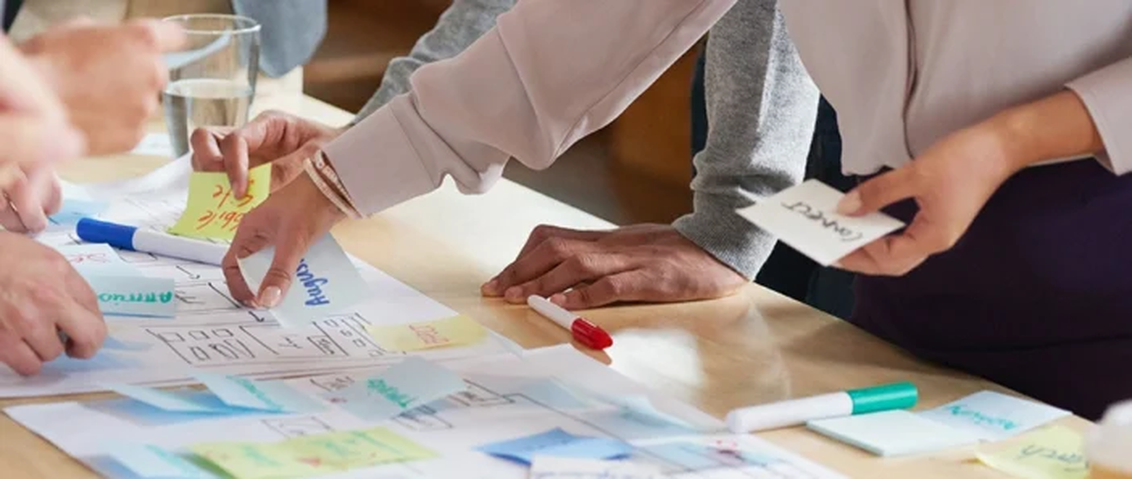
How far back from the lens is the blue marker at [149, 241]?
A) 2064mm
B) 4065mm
A) 2064mm
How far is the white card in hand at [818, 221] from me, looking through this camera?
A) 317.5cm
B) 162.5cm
B) 162.5cm
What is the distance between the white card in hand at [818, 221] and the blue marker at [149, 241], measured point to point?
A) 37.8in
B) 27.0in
B) 27.0in
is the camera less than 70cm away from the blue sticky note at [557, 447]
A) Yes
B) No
B) No
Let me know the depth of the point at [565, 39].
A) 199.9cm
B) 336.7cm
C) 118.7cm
A) 199.9cm
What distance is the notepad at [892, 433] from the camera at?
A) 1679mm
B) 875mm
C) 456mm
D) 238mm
A) 1679mm
